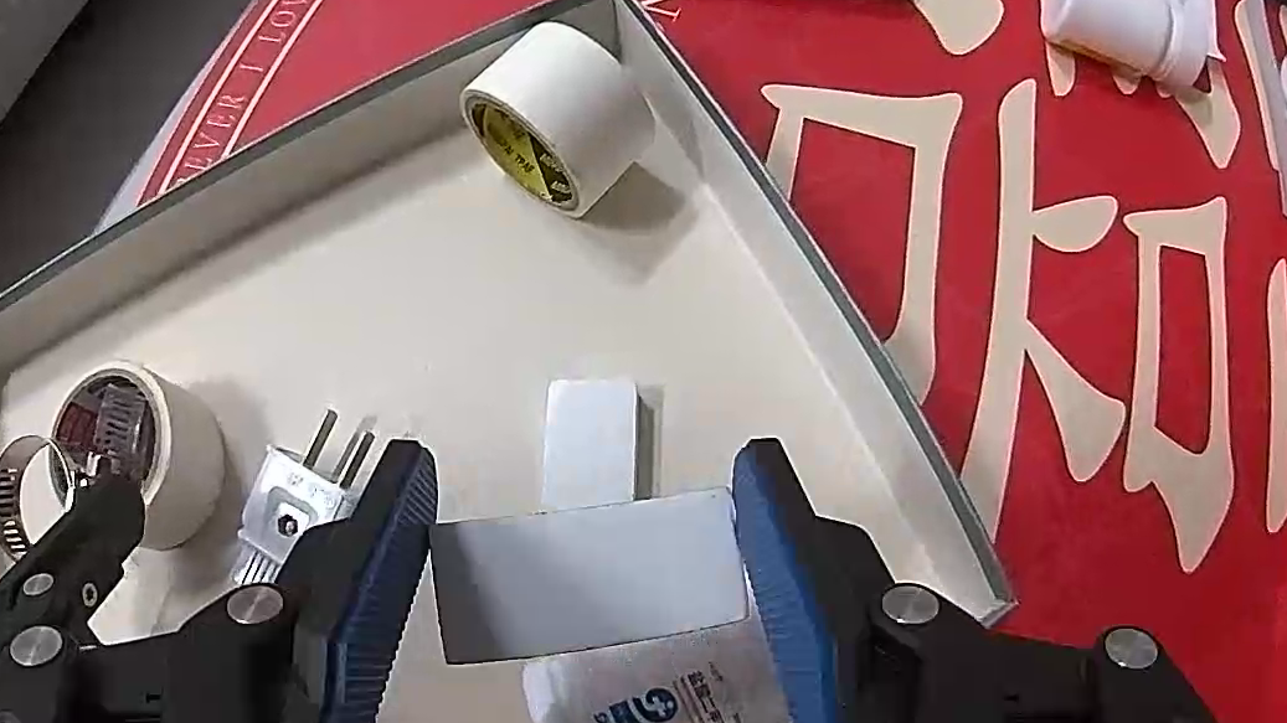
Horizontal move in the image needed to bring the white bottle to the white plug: left.
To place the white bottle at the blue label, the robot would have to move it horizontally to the left in the image.
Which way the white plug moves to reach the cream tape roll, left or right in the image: right.
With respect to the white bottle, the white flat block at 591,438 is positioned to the left in the frame.
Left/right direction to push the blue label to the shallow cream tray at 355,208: left.
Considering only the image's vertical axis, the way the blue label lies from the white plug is down.
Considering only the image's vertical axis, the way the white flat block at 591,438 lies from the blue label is up.
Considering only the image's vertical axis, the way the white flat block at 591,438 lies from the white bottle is down.
